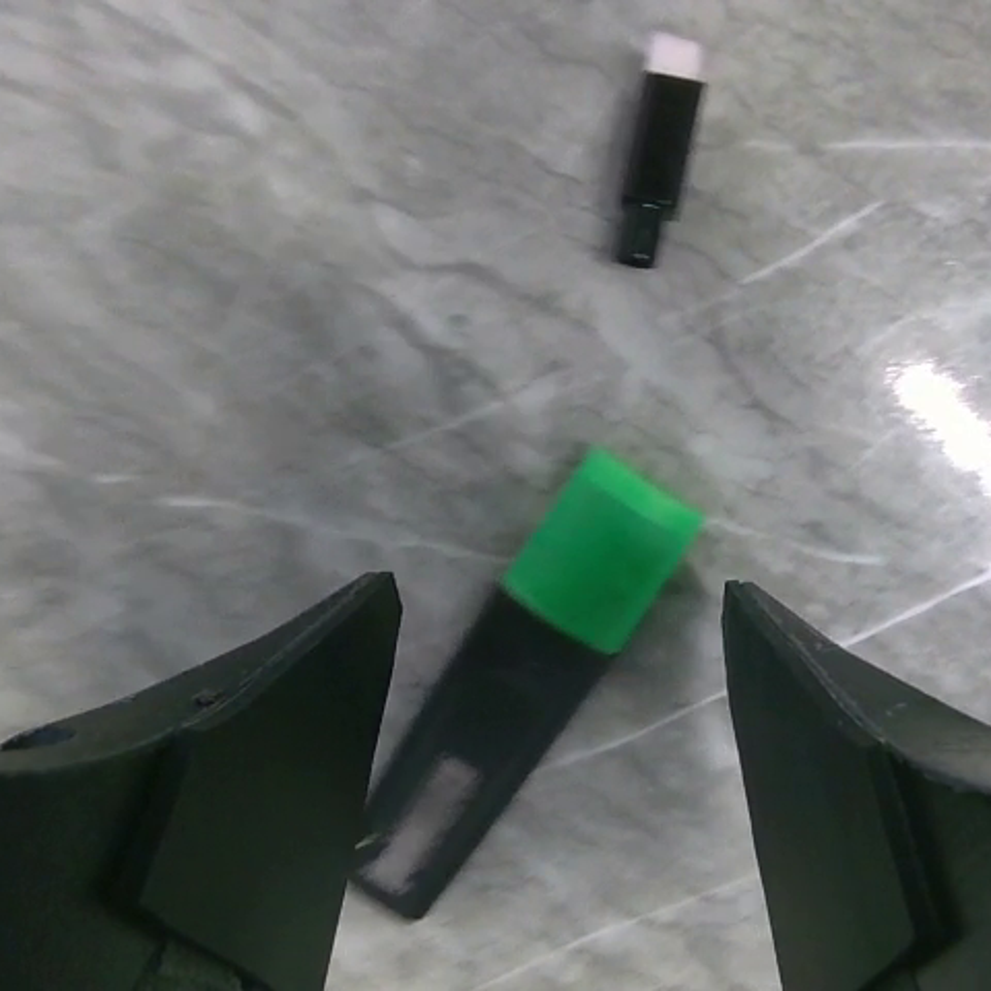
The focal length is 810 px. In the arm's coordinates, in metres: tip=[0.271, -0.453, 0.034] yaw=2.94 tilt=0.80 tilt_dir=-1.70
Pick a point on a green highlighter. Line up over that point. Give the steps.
Green highlighter: at (587, 577)
Spot straight below the gripper: (561, 593)
Offset right in the image: about 0.004 m
Offset up in the image: about 0.003 m
Image right, in the arm's axes = (cos(yaw), sin(yaw)) = (cos(2.94), sin(2.94)) = (-0.980, 0.200)
Image up, in the arm's axes = (-sin(yaw), cos(yaw)) = (-0.200, -0.980)
Move = offset right * image right + offset up * image up = 0.004 * (-0.980, 0.200) + 0.003 * (-0.200, -0.980) = (-0.005, -0.002) m
Target = tip + move = (0.271, -0.453) + (-0.005, -0.002) = (0.266, -0.455) m
Distance to move = sqrt((-0.005)^2 + (-0.002)^2) = 0.005 m
Lined up already (within 0.02 m)? 0.005 < 0.02, so yes
